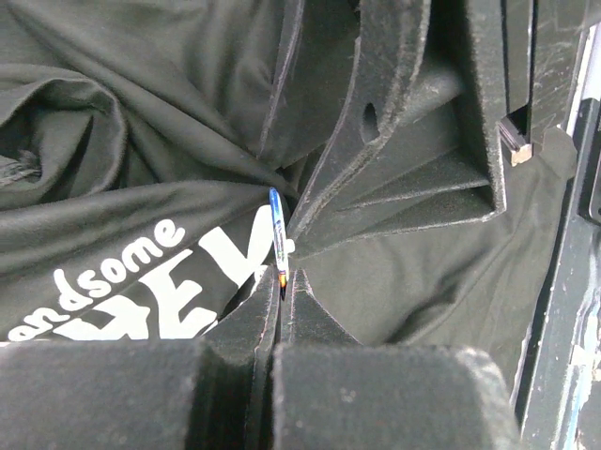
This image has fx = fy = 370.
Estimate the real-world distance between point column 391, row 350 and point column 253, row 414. about 1.4 in
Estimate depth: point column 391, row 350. about 1.3 in
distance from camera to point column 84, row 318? about 5.9 in
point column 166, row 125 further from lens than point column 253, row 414 yes
